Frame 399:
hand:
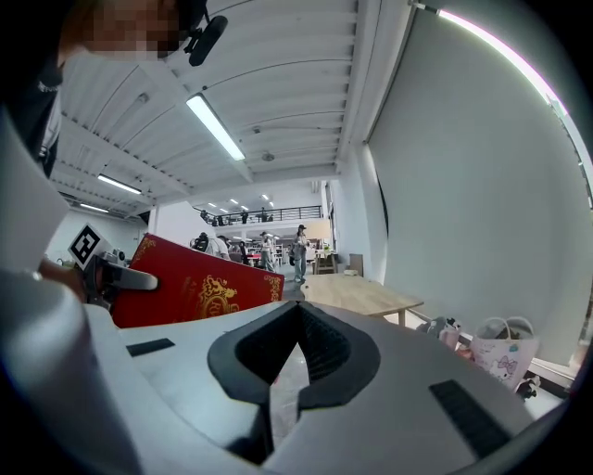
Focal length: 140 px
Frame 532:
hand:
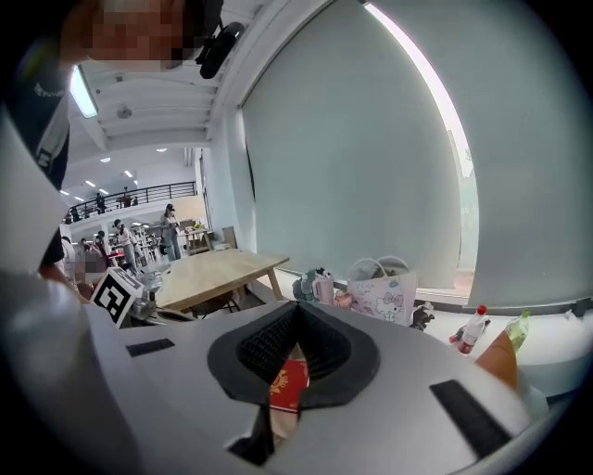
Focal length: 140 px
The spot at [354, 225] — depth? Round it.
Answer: 0.8 m.
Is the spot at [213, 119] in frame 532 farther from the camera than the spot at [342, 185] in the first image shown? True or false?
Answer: False.
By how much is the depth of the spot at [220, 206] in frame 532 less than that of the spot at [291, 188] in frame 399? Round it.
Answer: 2.6 m.
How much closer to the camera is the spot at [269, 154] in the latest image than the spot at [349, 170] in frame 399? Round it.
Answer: 0.9 m.
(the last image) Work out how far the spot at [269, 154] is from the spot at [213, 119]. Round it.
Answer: 1.5 m.
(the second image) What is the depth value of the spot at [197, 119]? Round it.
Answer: 1.6 m.
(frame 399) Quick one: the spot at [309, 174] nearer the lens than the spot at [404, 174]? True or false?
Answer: False.
